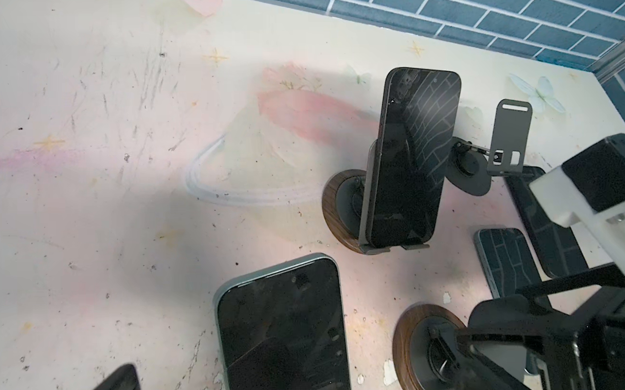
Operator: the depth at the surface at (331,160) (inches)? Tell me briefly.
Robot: Seen from the camera, the surface at (331,160) lies at a depth of 15.1 in.
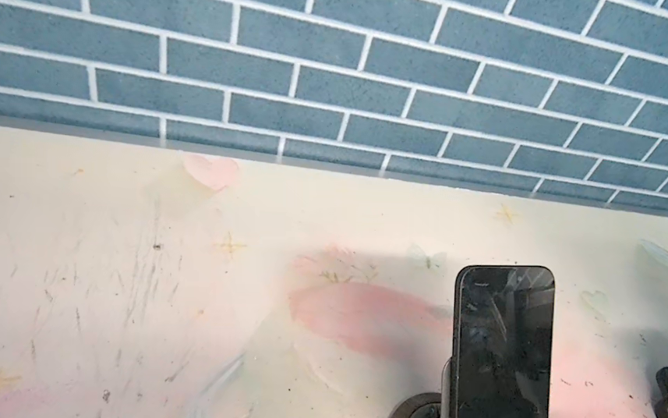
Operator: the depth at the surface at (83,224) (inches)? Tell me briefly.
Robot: Seen from the camera, the surface at (83,224) lies at a depth of 18.1 in.
